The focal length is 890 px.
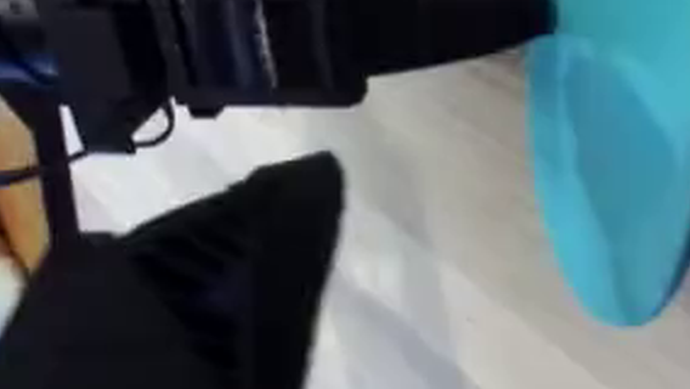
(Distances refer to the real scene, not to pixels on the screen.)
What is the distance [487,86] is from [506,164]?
27mm

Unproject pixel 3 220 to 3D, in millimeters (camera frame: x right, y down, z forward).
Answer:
(-537, 35, 1561)

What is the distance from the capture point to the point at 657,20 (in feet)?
0.58

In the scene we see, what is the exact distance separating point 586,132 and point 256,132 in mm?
260

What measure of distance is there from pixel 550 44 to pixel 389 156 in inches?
4.88

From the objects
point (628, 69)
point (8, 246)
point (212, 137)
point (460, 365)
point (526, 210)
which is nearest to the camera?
point (628, 69)

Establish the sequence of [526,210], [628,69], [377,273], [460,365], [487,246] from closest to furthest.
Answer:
1. [628,69]
2. [526,210]
3. [487,246]
4. [460,365]
5. [377,273]

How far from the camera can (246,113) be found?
0.47 m

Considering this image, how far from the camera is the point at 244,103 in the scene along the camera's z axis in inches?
9.64

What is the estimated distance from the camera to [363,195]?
0.39 m

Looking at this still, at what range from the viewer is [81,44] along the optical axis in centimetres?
23.9

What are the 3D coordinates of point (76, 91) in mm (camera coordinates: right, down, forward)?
(-69, -28, 248)

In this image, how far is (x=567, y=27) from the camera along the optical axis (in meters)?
0.23

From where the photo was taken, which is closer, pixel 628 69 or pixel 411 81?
pixel 628 69

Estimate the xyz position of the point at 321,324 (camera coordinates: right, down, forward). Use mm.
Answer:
(-10, 64, 463)

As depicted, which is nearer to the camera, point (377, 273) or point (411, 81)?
point (411, 81)

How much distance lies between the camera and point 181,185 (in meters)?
0.58

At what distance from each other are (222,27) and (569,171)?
0.10 meters

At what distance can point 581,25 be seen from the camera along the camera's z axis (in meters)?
0.22

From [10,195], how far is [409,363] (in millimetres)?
1192

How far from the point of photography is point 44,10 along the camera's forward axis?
0.24 meters

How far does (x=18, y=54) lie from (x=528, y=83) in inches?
5.93
